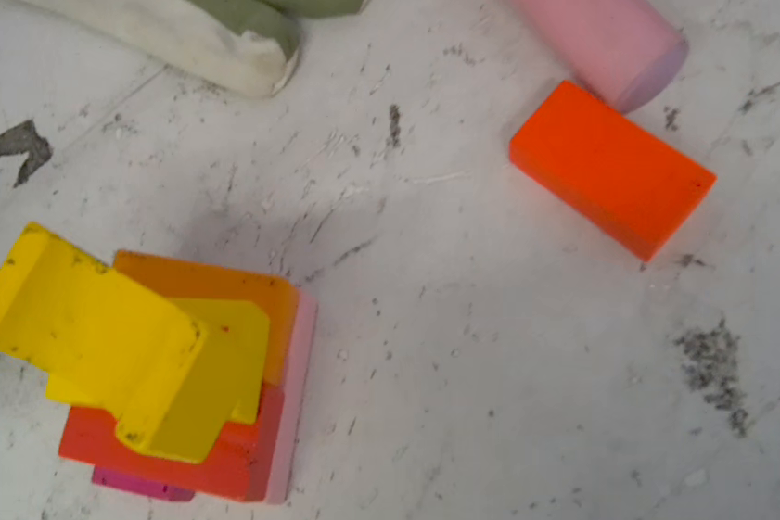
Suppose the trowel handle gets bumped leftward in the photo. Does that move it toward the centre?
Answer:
yes
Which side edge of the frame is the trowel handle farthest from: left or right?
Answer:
left
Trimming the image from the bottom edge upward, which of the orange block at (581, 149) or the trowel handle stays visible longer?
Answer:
the trowel handle
